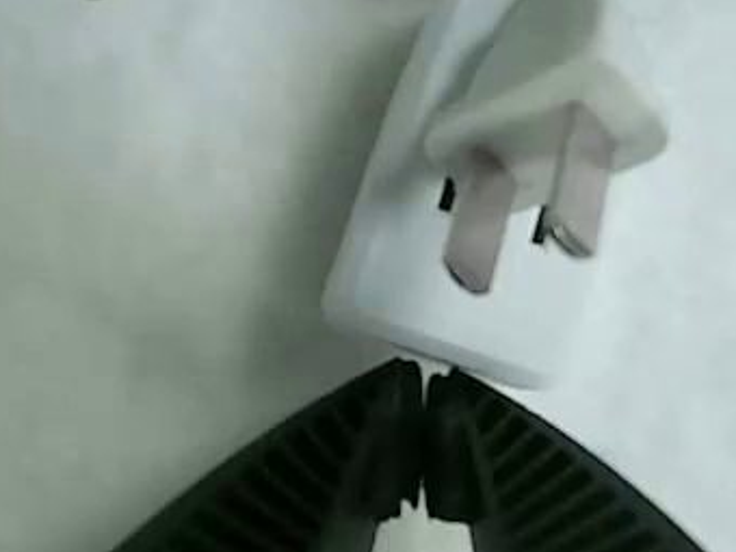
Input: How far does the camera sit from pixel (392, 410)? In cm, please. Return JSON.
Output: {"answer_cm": 12.2}
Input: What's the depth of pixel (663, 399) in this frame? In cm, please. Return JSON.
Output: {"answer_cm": 13.9}
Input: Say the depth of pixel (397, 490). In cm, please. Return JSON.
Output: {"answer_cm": 12.3}
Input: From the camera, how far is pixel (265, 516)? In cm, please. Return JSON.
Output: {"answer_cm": 10.3}
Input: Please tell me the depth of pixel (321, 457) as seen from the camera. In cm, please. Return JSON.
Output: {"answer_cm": 11.3}
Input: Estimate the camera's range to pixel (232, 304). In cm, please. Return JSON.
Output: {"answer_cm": 13.8}
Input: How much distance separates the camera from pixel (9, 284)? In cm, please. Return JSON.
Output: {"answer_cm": 13.8}
